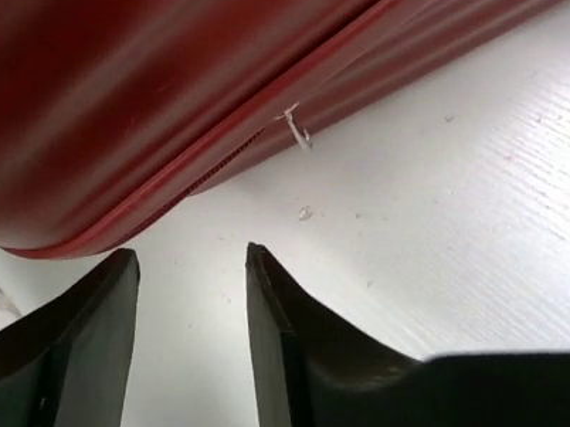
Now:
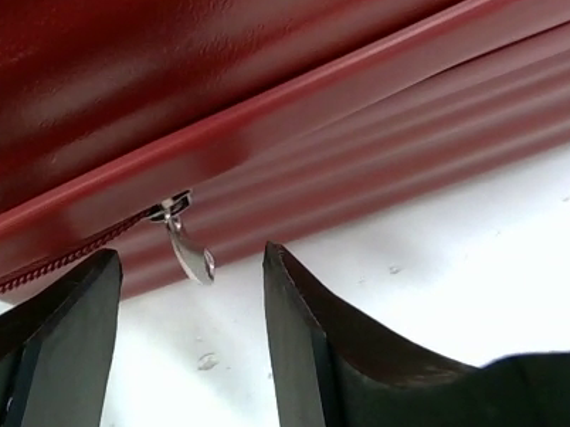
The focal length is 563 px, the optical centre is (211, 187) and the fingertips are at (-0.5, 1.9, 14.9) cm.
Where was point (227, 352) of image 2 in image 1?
[320, 204]
